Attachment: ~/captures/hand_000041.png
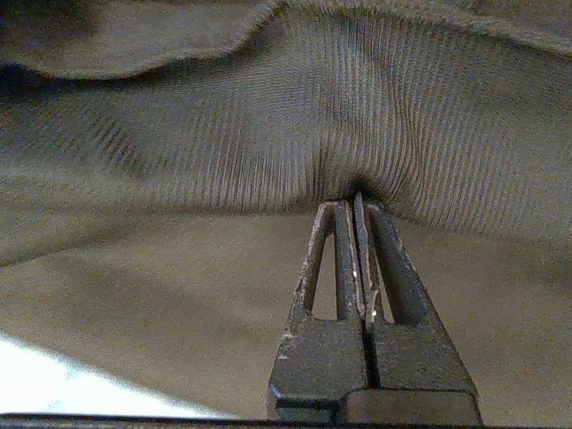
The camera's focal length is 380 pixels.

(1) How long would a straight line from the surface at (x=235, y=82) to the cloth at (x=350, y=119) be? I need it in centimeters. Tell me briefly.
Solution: Best guess: 5 centimetres.
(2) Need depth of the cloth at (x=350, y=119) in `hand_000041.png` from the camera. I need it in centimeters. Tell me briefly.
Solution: The camera is 13 centimetres from the cloth at (x=350, y=119) in `hand_000041.png`.
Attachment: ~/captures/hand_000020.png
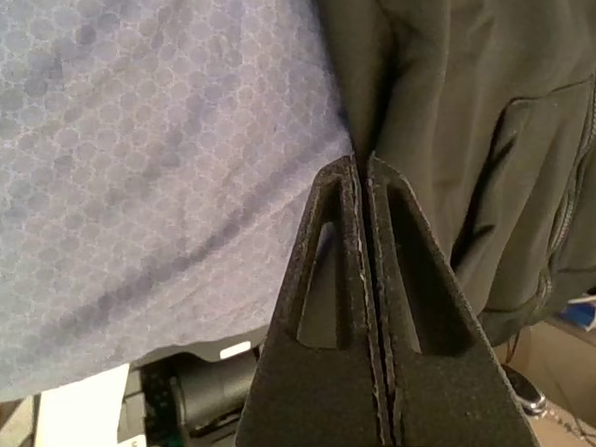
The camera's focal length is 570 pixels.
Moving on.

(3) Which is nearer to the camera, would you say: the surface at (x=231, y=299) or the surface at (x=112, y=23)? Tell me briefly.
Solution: Closer: the surface at (x=112, y=23)
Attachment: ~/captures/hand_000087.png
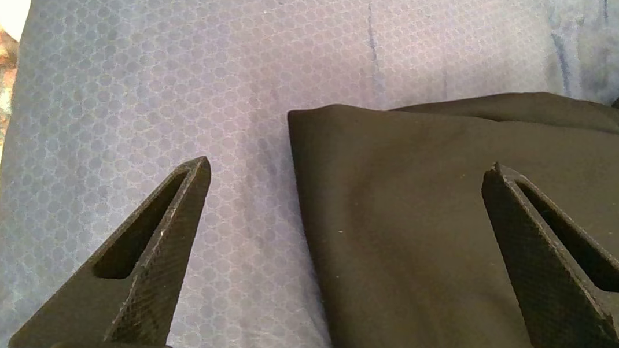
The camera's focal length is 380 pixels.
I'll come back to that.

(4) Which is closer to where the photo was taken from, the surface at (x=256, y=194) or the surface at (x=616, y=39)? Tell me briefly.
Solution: The surface at (x=256, y=194) is closer.
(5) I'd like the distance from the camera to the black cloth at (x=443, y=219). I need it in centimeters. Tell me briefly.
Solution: It's about 20 centimetres away.
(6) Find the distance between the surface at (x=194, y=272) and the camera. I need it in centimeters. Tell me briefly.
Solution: About 17 centimetres.
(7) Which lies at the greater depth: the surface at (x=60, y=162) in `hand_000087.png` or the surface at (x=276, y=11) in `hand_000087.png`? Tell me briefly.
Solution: Looks like the surface at (x=276, y=11) in `hand_000087.png`.
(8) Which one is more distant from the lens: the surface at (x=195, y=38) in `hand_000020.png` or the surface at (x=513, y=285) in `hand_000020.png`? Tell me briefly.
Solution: It would be the surface at (x=513, y=285) in `hand_000020.png`.
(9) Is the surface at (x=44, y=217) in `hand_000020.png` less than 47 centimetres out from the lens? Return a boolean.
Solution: True
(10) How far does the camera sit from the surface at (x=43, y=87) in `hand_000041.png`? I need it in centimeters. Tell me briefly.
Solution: About 16 centimetres.
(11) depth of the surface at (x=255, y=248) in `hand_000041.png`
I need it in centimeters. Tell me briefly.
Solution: Close to 17 centimetres.
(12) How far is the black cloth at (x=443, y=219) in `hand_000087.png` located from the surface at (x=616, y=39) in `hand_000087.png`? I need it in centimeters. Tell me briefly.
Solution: My estimate is 25 centimetres.
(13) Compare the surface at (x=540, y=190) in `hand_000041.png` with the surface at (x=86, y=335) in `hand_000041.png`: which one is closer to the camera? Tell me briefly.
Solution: The surface at (x=540, y=190) in `hand_000041.png` is nearer.
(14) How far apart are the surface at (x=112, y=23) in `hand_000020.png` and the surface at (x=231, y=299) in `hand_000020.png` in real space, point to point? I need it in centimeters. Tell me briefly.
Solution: Looks like 14 centimetres.
